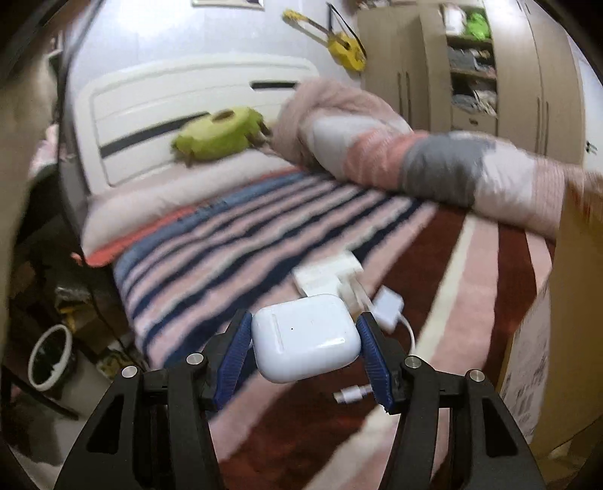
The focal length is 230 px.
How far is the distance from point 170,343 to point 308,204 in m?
0.393

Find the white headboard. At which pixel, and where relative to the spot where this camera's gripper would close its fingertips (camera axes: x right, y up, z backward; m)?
[169, 108], offset (-0.571, 0.678, -0.602)

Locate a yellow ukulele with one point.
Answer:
(344,49)

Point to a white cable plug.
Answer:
[353,394]

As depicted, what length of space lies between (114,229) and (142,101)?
0.674 m

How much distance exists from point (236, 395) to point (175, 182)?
56.6cm

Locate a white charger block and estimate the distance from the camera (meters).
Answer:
[326,275], 0.280 meters

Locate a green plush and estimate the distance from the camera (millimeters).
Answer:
(218, 136), 643 millimeters

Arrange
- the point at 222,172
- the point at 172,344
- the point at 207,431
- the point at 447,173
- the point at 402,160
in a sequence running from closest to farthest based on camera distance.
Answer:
the point at 207,431 → the point at 172,344 → the point at 447,173 → the point at 402,160 → the point at 222,172

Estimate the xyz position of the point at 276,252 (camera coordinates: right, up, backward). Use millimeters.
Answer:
(-38, 7, -357)

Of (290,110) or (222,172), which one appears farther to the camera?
(290,110)

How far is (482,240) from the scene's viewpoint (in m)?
0.321

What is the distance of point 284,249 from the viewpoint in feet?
1.191

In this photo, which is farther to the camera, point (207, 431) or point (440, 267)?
point (440, 267)

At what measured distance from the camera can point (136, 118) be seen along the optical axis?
2.116ft

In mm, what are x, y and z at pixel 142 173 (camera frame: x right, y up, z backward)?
(-654, 346, -749)

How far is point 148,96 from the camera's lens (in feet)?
2.104

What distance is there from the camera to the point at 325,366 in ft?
0.327

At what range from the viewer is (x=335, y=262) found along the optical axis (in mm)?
295

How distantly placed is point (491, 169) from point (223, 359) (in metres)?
0.571

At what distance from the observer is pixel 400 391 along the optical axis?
6.3 cm

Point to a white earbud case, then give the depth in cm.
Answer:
(303,338), 10.5 cm

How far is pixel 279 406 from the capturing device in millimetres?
165
